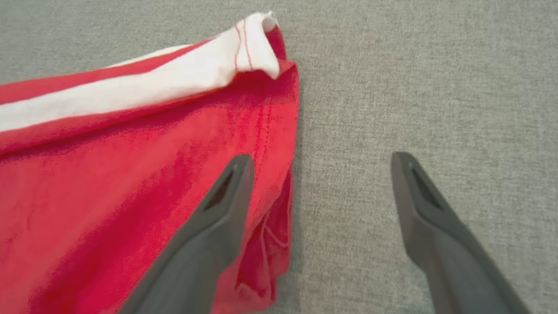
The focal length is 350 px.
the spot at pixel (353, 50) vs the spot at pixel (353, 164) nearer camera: the spot at pixel (353, 164)
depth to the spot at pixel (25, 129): 0.165 m
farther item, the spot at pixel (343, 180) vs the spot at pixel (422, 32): the spot at pixel (422, 32)
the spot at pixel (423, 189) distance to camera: 0.089 m
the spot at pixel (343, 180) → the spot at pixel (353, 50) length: 0.071 m
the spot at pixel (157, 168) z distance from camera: 0.143 m
